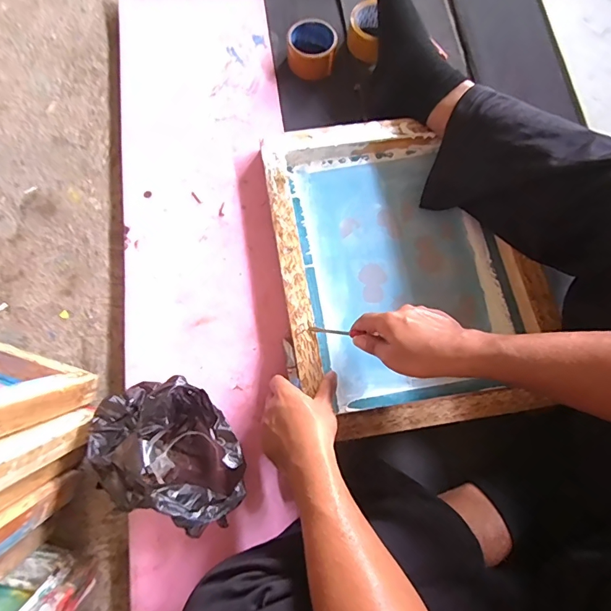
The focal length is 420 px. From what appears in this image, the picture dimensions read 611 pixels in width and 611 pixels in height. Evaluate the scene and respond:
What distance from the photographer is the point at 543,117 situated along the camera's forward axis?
0.56 metres

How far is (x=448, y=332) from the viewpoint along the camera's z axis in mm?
464

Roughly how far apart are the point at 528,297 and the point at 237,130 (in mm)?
524

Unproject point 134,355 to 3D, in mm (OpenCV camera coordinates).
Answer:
(-239, 70, 589)

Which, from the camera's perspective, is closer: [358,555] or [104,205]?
[358,555]

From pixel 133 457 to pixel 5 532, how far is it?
0.15m

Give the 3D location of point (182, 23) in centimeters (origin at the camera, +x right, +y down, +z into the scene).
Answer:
(-22.4, -51.2, 76.5)

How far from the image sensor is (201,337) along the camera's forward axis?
0.60m

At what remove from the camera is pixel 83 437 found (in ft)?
1.72

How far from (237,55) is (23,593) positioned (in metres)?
0.84

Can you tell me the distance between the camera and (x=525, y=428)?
0.51m

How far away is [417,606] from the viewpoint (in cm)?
35.7

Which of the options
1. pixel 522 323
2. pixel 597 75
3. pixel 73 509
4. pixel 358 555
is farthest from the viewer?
pixel 597 75

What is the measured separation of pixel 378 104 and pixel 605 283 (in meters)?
0.47

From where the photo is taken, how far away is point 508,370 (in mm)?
416

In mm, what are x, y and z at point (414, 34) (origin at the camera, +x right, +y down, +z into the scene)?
(162, -404, 628)

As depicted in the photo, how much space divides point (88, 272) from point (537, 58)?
853 millimetres

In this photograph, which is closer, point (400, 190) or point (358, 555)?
point (358, 555)

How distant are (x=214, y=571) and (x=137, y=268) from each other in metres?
0.41

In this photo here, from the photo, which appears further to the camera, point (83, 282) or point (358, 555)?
point (83, 282)

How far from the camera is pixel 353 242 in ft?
2.11

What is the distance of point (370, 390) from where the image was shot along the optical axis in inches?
23.23

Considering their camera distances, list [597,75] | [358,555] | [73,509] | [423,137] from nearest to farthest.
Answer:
[358,555], [73,509], [423,137], [597,75]
